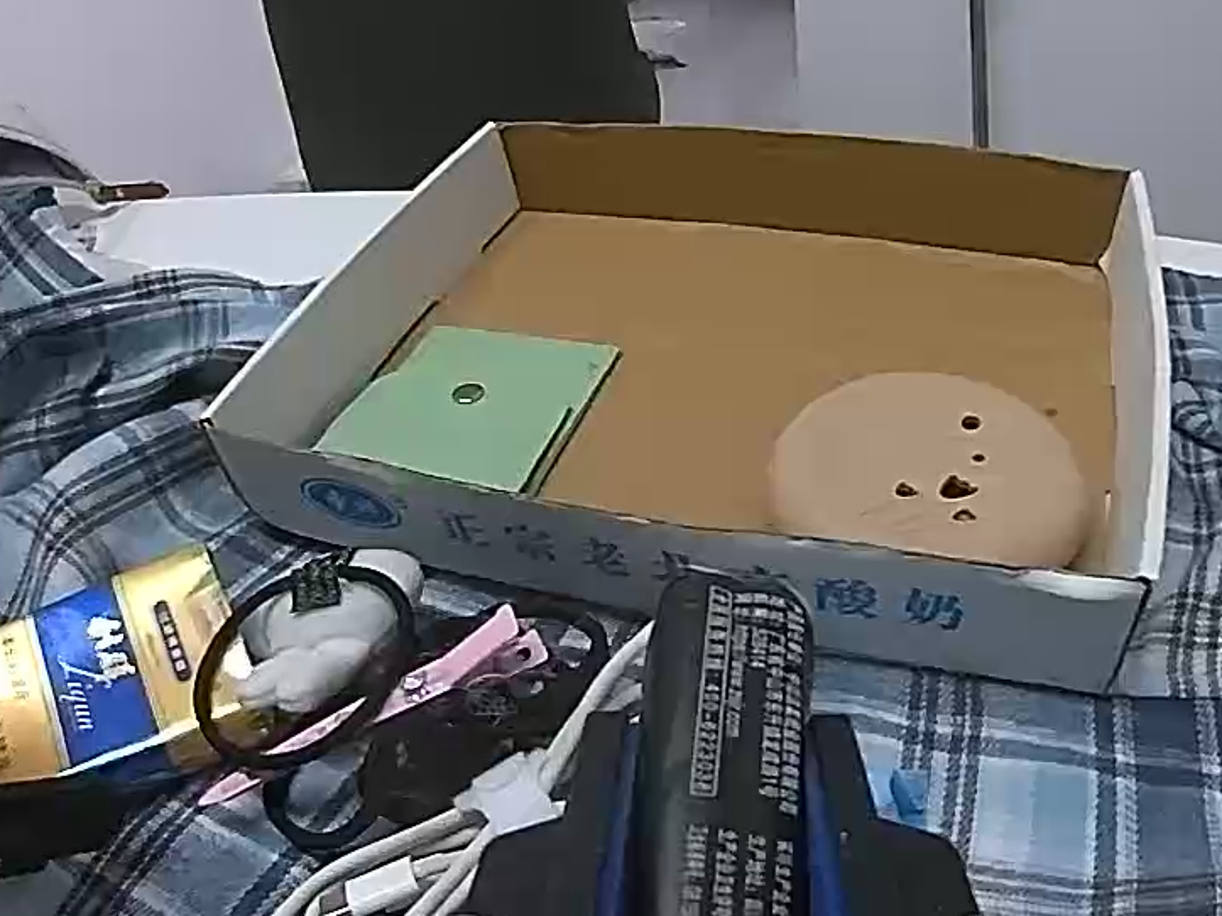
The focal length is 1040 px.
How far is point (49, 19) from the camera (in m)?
1.454
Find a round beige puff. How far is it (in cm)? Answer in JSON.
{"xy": [896, 457], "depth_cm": 25.9}
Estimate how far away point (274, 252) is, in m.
0.440
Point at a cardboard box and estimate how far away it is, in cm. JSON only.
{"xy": [747, 274], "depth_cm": 35.3}
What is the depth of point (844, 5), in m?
1.257
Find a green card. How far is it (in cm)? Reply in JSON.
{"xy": [474, 404], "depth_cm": 30.5}
